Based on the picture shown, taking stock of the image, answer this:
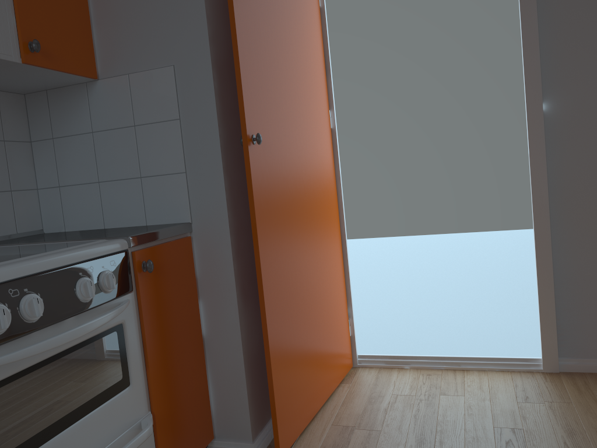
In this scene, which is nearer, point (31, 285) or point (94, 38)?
point (31, 285)

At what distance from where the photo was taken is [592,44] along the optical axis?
2165 mm

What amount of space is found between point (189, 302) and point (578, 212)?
1702 mm

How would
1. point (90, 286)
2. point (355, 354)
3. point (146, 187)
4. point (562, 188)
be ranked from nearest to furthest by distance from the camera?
point (90, 286) < point (146, 187) < point (562, 188) < point (355, 354)

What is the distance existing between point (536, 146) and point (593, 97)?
0.30m

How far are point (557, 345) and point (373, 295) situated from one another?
6.33 m

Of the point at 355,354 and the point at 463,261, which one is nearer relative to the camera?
the point at 355,354

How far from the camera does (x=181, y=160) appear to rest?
1818 millimetres

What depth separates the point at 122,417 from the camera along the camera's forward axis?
1.41m

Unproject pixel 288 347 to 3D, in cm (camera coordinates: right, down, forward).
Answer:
(2, 48, 191)

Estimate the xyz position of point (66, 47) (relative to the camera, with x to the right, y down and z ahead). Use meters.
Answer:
(-0.73, -0.58, 1.75)

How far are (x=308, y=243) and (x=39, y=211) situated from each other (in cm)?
108

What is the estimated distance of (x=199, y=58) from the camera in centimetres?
176

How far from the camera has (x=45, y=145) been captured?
2.01 m

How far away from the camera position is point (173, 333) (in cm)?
168

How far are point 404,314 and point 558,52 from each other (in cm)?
554

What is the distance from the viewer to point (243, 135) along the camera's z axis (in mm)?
1722

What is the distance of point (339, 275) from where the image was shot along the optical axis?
2493 millimetres

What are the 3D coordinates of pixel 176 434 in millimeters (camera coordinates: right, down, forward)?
(-340, 692, 1655)

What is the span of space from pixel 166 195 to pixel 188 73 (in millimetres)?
431

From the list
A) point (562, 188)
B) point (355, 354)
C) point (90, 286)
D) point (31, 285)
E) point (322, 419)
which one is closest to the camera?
point (31, 285)

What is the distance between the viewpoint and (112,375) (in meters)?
1.39

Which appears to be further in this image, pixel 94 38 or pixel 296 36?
pixel 296 36
